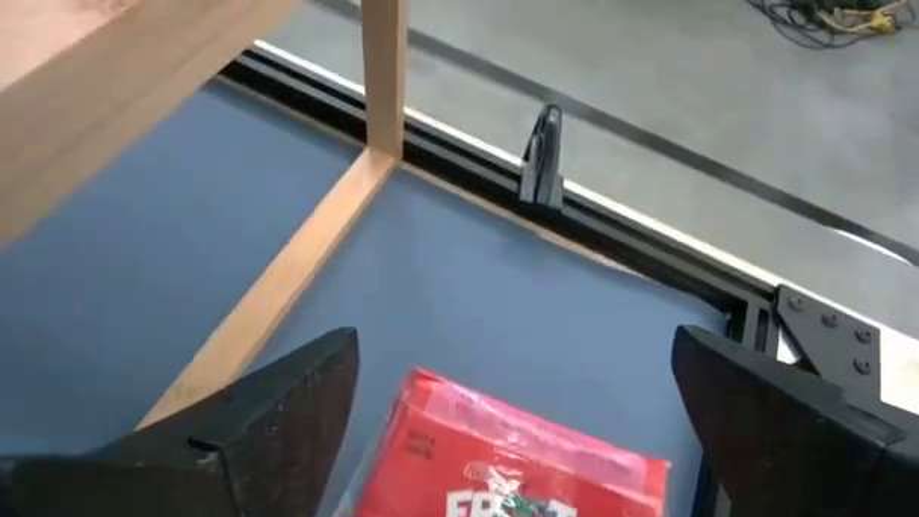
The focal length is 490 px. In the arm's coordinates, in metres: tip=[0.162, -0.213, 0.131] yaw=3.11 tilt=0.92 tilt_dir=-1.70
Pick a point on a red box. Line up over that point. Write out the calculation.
Red box: at (507, 482)
Where the gripper would land: (462, 466)
Error right in the picture ≈ -0.002 m
Error up in the picture ≈ -0.024 m
Picture right, in the arm's axes = (cos(yaw), sin(yaw)) = (cos(3.11), sin(3.11)) = (-1.000, 0.032)
Picture up, in the arm's axes = (-sin(yaw), cos(yaw)) = (-0.032, -1.000)
Move = error right * picture right + error up * picture up = -0.002 * (-1.000, 0.032) + (-0.024) * (-0.032, -1.000) = (0.003, 0.024) m
New position = tip + move = (0.162, -0.213) + (0.003, 0.024) = (0.165, -0.189) m
Length of the move = sqrt(0.003^2 + 0.024^2) = 0.024 m
Lined up to begin with (within 0.02 m)? 0.024 >= 0.02, so no
